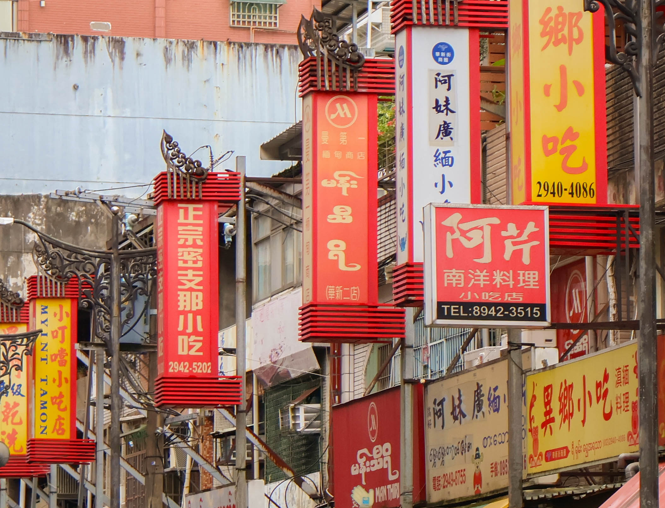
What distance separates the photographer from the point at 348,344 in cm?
3324

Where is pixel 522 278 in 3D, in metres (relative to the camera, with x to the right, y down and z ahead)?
(1.90, 0.24, 22.69)

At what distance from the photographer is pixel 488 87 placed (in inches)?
1229

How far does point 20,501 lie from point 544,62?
106 feet

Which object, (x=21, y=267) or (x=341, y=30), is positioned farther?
(x=21, y=267)

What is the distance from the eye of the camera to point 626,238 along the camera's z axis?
76.8 ft

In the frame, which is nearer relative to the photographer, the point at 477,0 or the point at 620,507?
the point at 620,507

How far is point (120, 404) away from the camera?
121 feet

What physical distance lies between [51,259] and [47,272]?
329 centimetres

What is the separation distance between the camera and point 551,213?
76.0 ft

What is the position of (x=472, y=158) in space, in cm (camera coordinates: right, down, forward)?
(156, -107, 2534)

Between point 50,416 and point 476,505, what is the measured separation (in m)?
18.7

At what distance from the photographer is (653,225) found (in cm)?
1919

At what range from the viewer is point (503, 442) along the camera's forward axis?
26.2 m

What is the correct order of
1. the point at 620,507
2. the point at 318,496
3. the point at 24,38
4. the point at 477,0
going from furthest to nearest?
the point at 24,38 → the point at 318,496 → the point at 477,0 → the point at 620,507

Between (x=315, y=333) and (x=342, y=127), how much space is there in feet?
8.76

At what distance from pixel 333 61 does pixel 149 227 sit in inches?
889

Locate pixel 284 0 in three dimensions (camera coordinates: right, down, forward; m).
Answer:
(-1.55, -8.15, 73.12)

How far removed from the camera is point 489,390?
26.8 m

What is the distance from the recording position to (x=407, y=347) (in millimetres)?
30105

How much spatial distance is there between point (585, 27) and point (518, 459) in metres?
4.97

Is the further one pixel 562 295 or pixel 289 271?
pixel 289 271

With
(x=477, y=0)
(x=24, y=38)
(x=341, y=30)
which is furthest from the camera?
(x=24, y=38)
